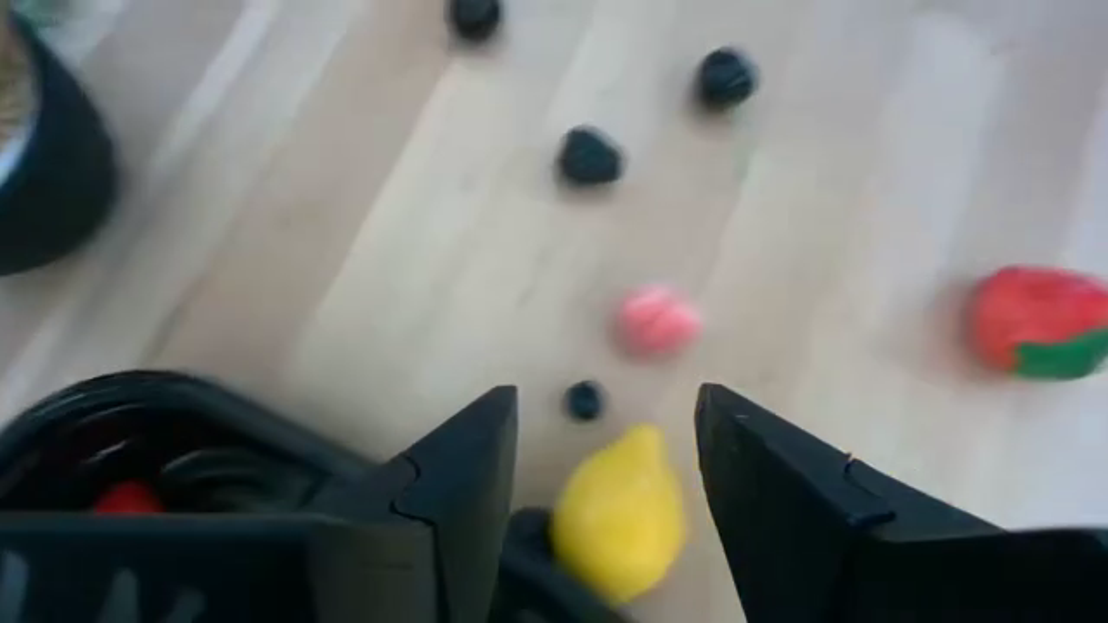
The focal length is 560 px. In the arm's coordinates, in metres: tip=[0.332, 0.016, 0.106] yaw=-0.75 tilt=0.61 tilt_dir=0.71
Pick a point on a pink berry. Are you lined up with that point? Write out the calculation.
Pink berry: pixel (658, 321)
Spot straight below the gripper: (565, 440)
Offset right in the image ≈ 0.035 m
Offset up in the image ≈ 0.043 m
Image right, in the arm's axes = (cos(yaw), sin(yaw)) = (cos(-0.75), sin(-0.75)) = (0.732, -0.682)
Image up, in the arm's axes = (-sin(yaw), cos(yaw)) = (0.682, 0.732)
Move = offset right * image right + offset up * image up = 0.035 * (0.732, -0.682) + 0.043 * (0.682, 0.732) = (0.055, 0.008) m
Target = tip + move = (0.332, 0.016) + (0.055, 0.008) = (0.387, 0.024) m
Length of the move = sqrt(0.055^2 + 0.008^2) = 0.056 m
Lined up (within 0.02 m)? 0.056 >= 0.02, so no
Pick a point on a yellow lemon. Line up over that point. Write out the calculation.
Yellow lemon: pixel (618, 509)
Spot straight below the gripper: (565, 440)
Offset right in the image ≈ 0.015 m
Offset up in the image ≈ -0.024 m
Image right, in the arm's axes = (cos(yaw), sin(yaw)) = (cos(-0.75), sin(-0.75)) = (0.732, -0.682)
Image up, in the arm's axes = (-sin(yaw), cos(yaw)) = (0.682, 0.732)
Move = offset right * image right + offset up * image up = 0.015 * (0.732, -0.682) + (-0.024) * (0.682, 0.732) = (-0.005, -0.028) m
Target = tip + move = (0.332, 0.016) + (-0.005, -0.028) = (0.327, -0.012) m
Length of the move = sqrt((-0.005)^2 + (-0.028)^2) = 0.028 m
Lined up before moving (within 0.02 m)? 0.028 >= 0.02, so no
